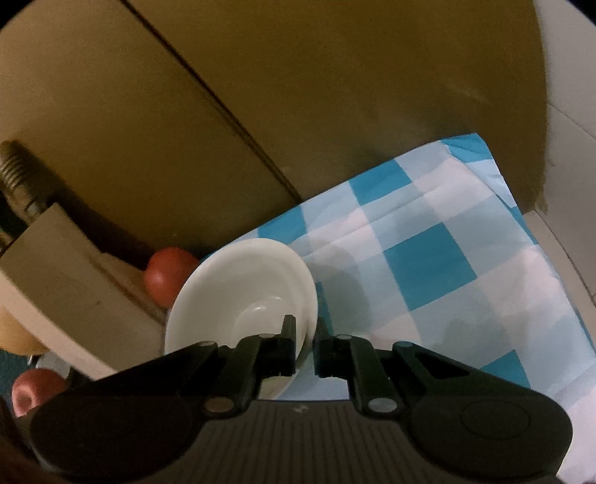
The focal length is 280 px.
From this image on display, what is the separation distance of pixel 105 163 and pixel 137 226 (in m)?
0.089

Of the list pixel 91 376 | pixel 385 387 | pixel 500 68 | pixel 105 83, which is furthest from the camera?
pixel 91 376

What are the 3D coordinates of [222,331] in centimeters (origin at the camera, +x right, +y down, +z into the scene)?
(-5.5, 5.1, 18.5)

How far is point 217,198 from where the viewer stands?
0.278m

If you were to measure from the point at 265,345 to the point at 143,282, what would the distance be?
26.8 cm

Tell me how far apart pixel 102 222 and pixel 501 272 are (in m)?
0.389

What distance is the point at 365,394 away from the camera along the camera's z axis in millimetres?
60

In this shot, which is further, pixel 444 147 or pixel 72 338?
pixel 444 147

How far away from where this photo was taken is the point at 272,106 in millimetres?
210

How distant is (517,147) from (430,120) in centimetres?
15.7

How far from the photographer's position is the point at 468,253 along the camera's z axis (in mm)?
174

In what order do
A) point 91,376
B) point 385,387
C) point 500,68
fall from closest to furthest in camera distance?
1. point 385,387
2. point 500,68
3. point 91,376

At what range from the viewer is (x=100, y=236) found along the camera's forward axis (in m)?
0.279

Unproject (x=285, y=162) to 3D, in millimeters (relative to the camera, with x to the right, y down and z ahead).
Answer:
(-15, -92, 255)

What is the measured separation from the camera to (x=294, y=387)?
187 millimetres

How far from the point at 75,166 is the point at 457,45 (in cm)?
39.4

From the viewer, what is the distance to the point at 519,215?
0.172 metres

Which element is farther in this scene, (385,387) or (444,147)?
(444,147)

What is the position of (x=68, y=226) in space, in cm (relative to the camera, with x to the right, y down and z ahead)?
(-24.9, -3.5, 22.0)

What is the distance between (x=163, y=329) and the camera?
29.9 cm

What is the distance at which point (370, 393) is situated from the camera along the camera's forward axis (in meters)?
0.061

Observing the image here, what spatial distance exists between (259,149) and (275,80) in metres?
0.070

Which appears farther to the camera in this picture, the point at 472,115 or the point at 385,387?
the point at 472,115
